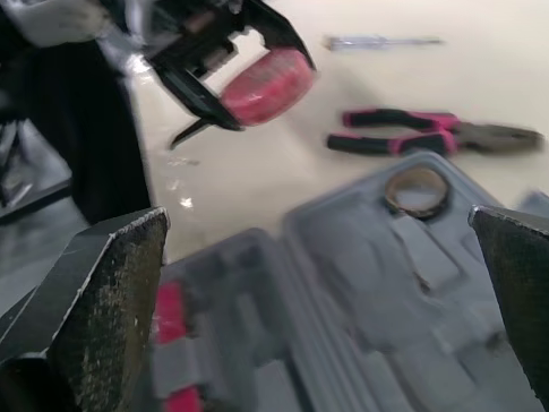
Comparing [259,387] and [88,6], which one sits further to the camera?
[88,6]

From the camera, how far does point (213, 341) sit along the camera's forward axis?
0.249 meters

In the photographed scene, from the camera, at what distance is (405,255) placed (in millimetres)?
257

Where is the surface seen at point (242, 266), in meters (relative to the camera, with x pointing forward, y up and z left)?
(0.288, -0.039, 0.021)

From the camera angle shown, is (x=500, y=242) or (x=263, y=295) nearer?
(x=500, y=242)

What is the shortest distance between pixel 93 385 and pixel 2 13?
0.355 m

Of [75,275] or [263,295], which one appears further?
[263,295]

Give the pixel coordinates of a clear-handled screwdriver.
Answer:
[385,41]

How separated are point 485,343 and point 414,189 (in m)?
0.112

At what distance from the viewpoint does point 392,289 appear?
245 millimetres

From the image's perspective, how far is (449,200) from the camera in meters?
0.275

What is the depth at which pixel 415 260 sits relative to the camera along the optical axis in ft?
0.828

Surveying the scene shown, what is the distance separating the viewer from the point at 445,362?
208 millimetres

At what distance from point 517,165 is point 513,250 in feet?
0.789

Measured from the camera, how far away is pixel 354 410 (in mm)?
201

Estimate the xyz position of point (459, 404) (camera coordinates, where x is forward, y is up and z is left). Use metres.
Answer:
(0.194, -0.087, -0.081)

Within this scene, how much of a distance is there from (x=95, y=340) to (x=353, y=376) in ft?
0.555

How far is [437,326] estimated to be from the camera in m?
0.222
